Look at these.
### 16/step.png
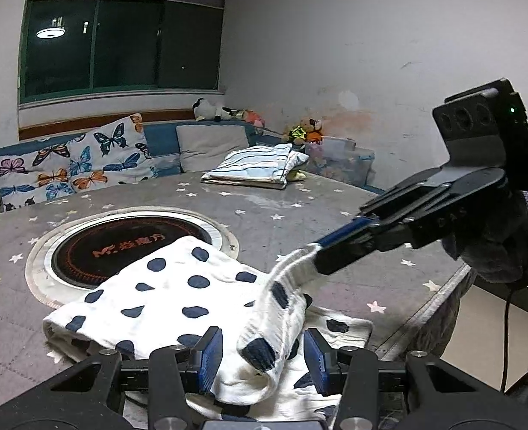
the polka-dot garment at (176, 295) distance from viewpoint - 0.3 meters.
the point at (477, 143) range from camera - 0.2 meters.
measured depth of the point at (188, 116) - 2.7 meters.
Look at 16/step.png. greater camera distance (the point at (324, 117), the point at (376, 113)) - The point at (324, 117).
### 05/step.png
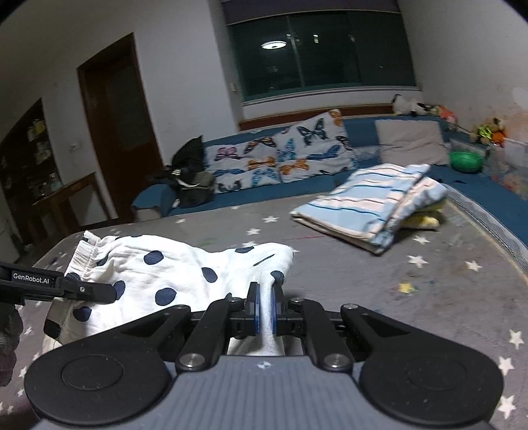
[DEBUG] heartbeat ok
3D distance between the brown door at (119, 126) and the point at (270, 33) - 1.9 meters.
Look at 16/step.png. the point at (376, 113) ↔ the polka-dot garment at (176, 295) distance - 2.1 meters.
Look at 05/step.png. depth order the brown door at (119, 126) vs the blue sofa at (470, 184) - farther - The brown door.
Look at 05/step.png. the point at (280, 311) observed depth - 0.1 meters.
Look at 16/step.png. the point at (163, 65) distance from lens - 2.8 meters.
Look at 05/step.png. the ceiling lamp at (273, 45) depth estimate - 2.1 meters.
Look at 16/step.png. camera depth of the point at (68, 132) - 2.0 meters.
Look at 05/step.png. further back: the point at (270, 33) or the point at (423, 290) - The point at (270, 33).
